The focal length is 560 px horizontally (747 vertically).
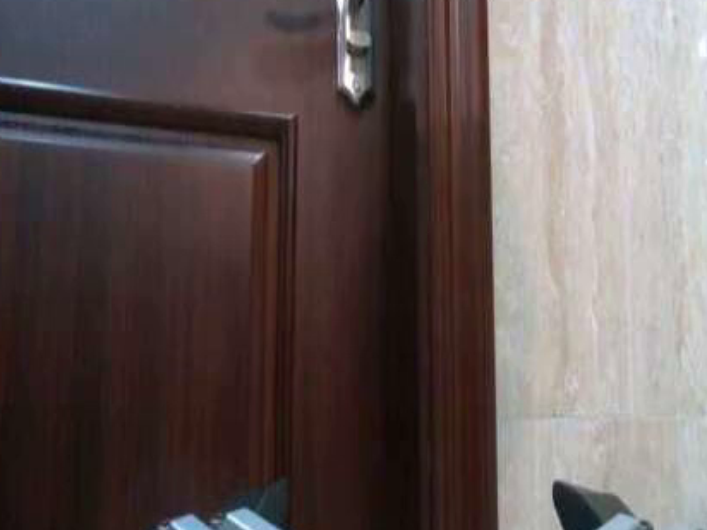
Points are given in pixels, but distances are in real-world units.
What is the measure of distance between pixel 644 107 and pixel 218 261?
19.96 inches

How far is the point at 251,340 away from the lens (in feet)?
2.012

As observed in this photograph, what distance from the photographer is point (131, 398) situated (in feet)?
1.914

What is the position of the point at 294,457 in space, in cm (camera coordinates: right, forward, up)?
(-6.3, 60.6, -15.7)

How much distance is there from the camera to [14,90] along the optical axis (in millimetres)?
598

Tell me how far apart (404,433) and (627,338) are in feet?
0.854

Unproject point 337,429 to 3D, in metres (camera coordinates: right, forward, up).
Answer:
(-0.016, 0.617, -0.137)

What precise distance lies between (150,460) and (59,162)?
0.247 m

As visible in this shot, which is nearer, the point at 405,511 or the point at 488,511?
the point at 488,511

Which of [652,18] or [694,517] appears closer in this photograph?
[694,517]

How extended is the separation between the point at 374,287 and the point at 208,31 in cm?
28.3

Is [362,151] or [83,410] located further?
[362,151]

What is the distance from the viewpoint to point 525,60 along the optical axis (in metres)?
0.614

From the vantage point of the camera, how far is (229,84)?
64.4 centimetres

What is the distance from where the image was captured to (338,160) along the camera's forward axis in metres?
0.657

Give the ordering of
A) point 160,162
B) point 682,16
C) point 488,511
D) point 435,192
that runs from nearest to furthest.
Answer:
point 488,511 → point 435,192 → point 160,162 → point 682,16

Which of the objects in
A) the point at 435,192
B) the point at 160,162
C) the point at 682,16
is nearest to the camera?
the point at 435,192

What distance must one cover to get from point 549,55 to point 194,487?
523mm

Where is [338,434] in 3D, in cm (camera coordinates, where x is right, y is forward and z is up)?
(-1.4, 61.7, -14.2)

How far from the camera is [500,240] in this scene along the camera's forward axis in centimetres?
57.9

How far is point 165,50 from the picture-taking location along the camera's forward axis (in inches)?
24.97

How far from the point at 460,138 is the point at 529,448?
249 millimetres

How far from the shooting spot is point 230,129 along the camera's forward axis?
25.13 inches
